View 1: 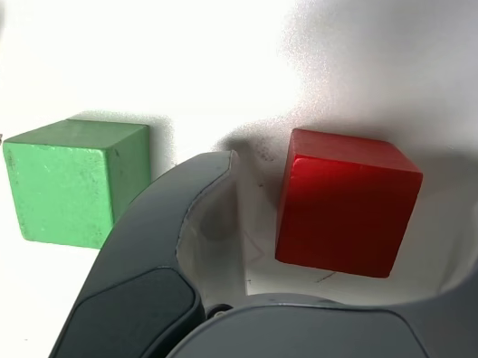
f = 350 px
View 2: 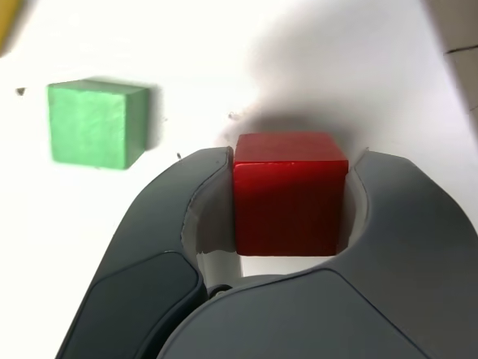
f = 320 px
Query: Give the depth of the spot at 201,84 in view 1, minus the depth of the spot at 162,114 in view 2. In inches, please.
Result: -2
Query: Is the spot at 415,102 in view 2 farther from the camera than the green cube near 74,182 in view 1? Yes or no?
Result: yes
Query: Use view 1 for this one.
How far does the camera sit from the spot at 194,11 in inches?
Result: 5
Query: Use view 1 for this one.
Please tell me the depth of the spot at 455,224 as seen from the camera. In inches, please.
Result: 6
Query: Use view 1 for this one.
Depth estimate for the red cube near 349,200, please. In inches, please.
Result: 4
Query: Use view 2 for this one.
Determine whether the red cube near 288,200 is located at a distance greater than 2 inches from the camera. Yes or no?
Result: yes
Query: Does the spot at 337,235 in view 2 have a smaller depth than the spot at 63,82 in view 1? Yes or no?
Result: yes
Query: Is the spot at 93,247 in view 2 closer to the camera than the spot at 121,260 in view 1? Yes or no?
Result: no
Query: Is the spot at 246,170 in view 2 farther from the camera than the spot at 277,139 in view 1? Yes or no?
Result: no
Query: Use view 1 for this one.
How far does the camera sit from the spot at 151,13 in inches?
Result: 5
